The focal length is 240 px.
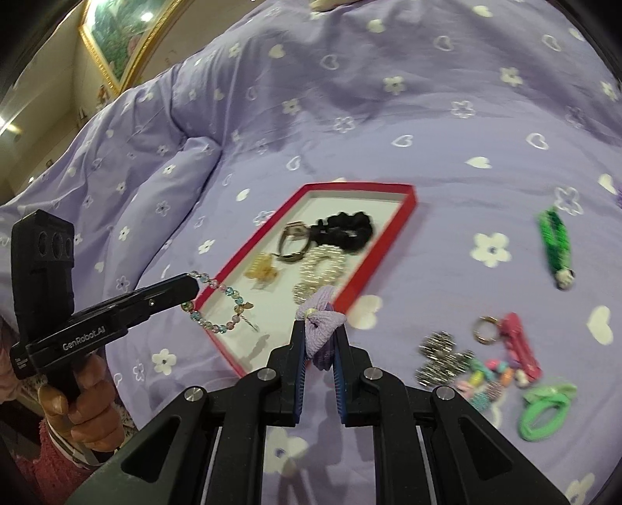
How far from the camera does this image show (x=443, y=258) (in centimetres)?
21.5

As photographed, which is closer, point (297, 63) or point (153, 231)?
point (297, 63)

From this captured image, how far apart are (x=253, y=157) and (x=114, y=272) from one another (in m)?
0.50

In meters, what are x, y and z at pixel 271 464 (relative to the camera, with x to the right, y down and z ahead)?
(-0.034, 0.149, 0.133)

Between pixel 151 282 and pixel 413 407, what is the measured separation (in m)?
0.62

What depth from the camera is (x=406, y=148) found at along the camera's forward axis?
1.113ft

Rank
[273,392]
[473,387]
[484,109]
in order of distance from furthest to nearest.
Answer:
[484,109]
[473,387]
[273,392]

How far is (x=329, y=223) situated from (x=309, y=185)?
13.0cm

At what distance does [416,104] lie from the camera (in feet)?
1.14

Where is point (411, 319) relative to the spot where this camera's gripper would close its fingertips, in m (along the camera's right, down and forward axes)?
(0.082, 0.009, 0.064)

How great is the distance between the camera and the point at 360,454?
5.03 inches

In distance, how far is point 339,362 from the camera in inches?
3.54

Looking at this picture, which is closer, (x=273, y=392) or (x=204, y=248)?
(x=273, y=392)

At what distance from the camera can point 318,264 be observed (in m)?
0.29

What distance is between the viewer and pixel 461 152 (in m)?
0.28

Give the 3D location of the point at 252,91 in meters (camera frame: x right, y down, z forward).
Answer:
(-0.162, -0.447, 0.475)

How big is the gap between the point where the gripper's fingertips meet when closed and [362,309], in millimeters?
102

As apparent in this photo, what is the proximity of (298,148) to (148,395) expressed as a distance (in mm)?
543

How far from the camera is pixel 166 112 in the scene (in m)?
0.64

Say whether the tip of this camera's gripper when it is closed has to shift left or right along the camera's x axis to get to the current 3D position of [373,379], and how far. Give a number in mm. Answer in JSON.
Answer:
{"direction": "right", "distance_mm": 19}

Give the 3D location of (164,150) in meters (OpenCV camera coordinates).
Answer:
(-0.596, -0.455, 0.721)

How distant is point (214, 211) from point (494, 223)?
57.8 centimetres

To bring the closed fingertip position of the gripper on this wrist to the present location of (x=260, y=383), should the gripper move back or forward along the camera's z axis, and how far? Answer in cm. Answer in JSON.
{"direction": "back", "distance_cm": 5.5}

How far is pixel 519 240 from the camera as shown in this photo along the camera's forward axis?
0.575ft

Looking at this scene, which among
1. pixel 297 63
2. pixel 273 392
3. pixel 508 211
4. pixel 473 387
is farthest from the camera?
pixel 297 63

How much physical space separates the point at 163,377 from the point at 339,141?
51.3 centimetres
